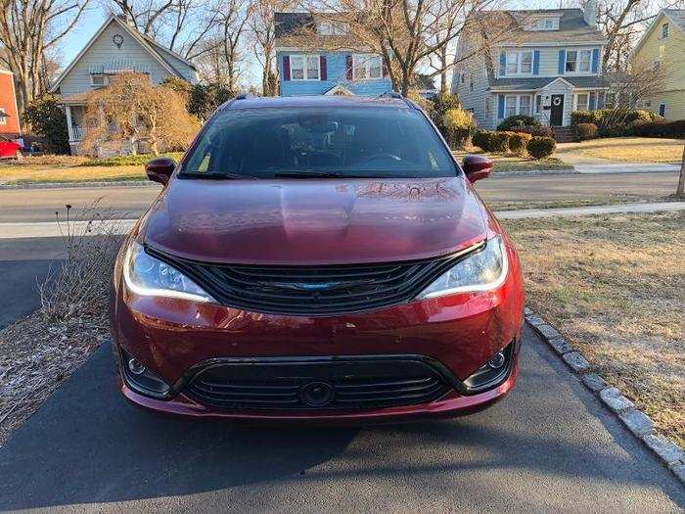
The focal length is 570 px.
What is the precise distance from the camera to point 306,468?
268cm

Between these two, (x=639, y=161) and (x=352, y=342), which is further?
(x=639, y=161)

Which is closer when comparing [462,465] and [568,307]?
[462,465]

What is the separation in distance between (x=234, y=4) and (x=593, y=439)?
167 ft

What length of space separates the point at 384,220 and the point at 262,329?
76 centimetres

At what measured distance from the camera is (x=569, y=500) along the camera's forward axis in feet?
8.01

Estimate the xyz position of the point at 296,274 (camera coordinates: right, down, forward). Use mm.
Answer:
(-186, 72, 2334)

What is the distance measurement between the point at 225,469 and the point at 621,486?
1.80 metres

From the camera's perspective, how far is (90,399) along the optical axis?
11.0 ft

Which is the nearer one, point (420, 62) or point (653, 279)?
point (653, 279)

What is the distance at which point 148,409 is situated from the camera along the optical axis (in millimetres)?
2520

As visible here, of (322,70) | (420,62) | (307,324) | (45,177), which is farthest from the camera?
(322,70)

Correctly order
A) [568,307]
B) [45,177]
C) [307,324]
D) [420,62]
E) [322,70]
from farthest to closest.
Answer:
1. [322,70]
2. [420,62]
3. [45,177]
4. [568,307]
5. [307,324]

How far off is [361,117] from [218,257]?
7.05 ft

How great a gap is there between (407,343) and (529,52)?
4021cm

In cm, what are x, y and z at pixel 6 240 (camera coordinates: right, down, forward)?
(-476, -24, 806)

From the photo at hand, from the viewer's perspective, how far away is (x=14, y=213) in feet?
36.2

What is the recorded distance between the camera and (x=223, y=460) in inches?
108

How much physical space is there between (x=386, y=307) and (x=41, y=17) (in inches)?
1787

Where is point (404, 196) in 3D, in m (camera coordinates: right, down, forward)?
(0.33, -0.32, 3.01)

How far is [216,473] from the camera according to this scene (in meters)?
2.65

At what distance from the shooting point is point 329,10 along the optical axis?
21281mm

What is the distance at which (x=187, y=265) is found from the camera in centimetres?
243
